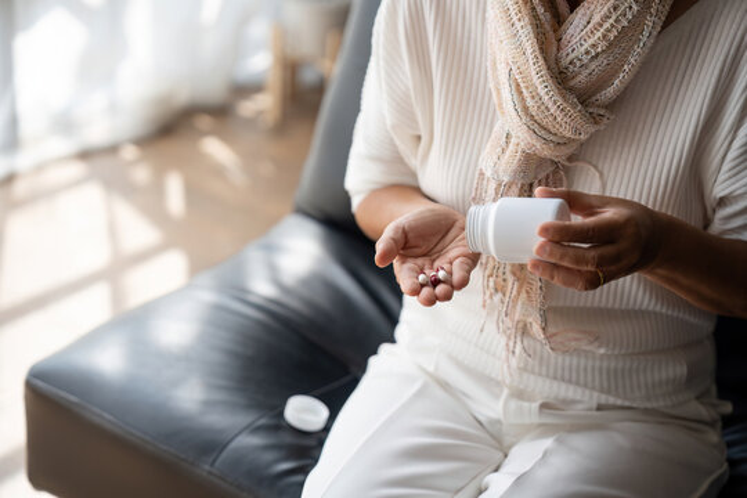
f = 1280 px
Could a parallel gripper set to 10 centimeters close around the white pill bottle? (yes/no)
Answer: Yes.
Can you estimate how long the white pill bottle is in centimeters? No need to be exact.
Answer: 9
